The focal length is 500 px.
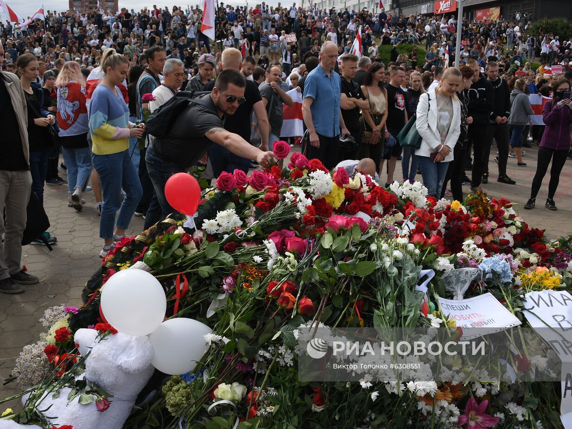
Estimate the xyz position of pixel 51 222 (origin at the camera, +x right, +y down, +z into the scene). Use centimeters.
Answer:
(-299, 11, 643)

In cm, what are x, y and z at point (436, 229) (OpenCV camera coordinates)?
(98, 10, 320)

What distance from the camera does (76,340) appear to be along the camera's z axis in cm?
245

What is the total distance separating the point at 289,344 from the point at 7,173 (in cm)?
323

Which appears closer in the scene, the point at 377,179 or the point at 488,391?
the point at 488,391

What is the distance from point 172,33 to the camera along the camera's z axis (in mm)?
24079

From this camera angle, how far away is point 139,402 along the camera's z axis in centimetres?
240

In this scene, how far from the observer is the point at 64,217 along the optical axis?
6.61 metres

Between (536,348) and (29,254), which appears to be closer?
(536,348)

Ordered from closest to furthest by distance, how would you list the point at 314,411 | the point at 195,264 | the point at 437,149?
the point at 314,411, the point at 195,264, the point at 437,149

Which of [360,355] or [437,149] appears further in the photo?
[437,149]

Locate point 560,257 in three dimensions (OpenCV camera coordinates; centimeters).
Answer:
(191, 30, 342)

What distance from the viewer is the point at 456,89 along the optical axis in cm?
585

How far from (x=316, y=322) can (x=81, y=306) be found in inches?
59.5

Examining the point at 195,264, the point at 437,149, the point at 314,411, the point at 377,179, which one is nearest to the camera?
the point at 314,411

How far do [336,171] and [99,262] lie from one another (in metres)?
2.98

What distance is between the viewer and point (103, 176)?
498 cm

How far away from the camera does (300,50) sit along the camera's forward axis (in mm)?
26083

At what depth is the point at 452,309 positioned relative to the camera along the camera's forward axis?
2.33 meters

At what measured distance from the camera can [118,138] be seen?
4.88 meters

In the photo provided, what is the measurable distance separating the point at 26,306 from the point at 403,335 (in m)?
3.38

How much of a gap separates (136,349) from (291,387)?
0.72 m

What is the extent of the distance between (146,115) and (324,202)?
285cm
